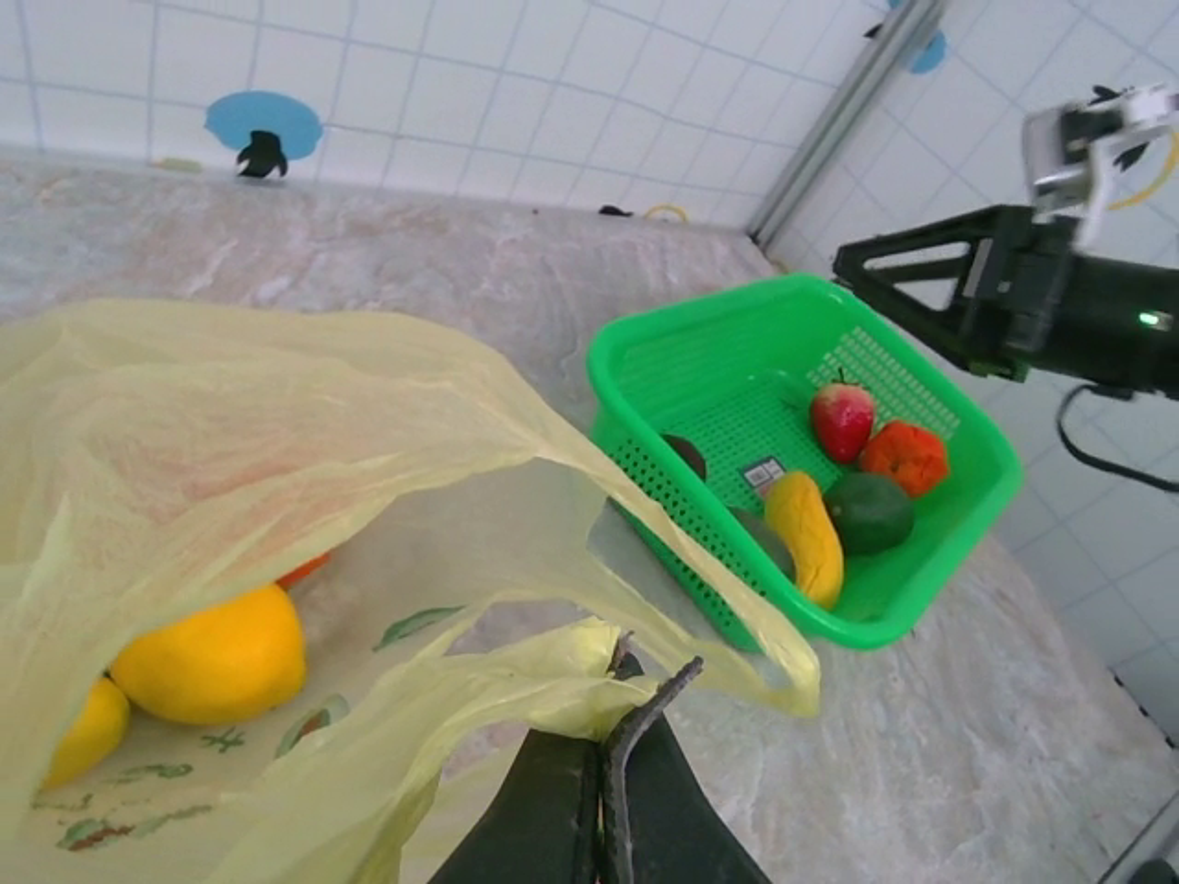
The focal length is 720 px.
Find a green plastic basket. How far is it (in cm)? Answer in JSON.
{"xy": [723, 369], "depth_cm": 64.3}
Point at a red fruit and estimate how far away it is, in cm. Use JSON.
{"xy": [840, 406], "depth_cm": 64.7}
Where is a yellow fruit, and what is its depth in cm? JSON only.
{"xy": [227, 663], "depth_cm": 29.4}
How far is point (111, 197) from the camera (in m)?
0.51
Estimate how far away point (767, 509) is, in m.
0.55
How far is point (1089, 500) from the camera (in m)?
0.71
